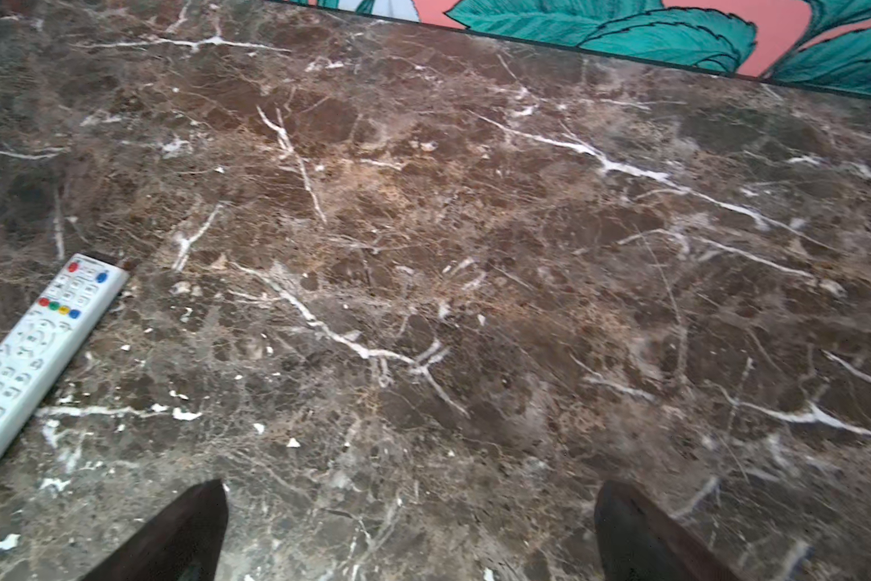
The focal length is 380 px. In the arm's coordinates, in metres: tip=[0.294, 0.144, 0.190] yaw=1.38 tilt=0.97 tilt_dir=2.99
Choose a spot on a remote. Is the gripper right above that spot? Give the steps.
Remote: pixel (3, 404)
Spot straight below the gripper: (418, 510)
Gap right in the image ≈ -0.296 m
Gap up in the image ≈ 0.065 m
Image right, in the arm's axes = (cos(yaw), sin(yaw)) = (cos(1.38), sin(1.38)) = (0.190, 0.982)
Image up, in the arm's axes = (-sin(yaw), cos(yaw)) = (-0.982, 0.190)
Move = gap right × image right + gap up × image up = -0.296 × (0.190, 0.982) + 0.065 × (-0.982, 0.190) = (-0.120, -0.278) m
Goal = tip + move = (0.294, 0.144) + (-0.120, -0.278) = (0.174, -0.134) m
Distance to move = √((-0.120)² + (-0.278)²) = 0.303 m
Lined up (within 0.02 m)? 0.303 ≥ 0.02, so no
